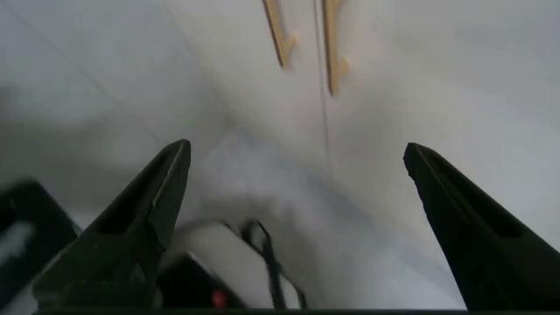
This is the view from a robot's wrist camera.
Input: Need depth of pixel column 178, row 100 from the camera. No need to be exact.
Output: Approximately 83 cm.
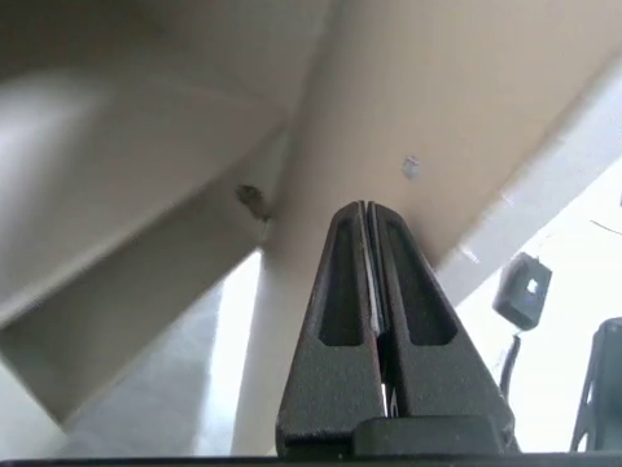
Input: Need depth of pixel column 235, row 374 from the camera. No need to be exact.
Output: Approximately 75 cm.
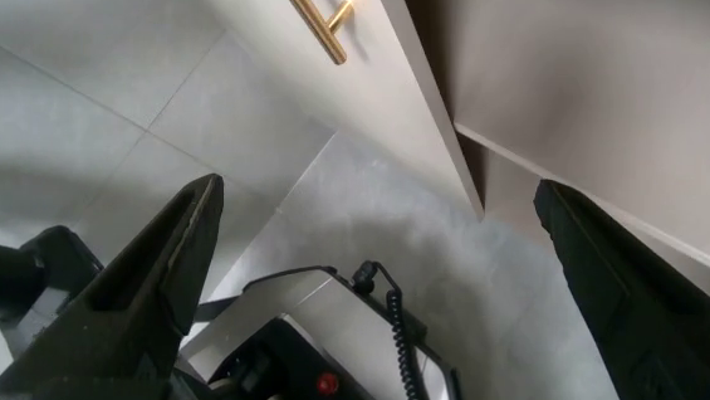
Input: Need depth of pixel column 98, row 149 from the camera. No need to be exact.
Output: Approximately 64 cm.
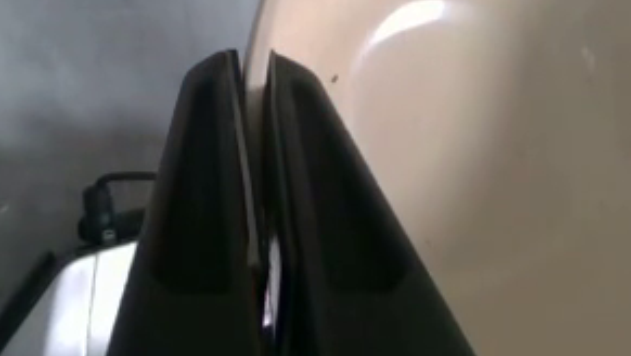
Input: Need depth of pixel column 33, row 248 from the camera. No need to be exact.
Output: Approximately 75 cm.
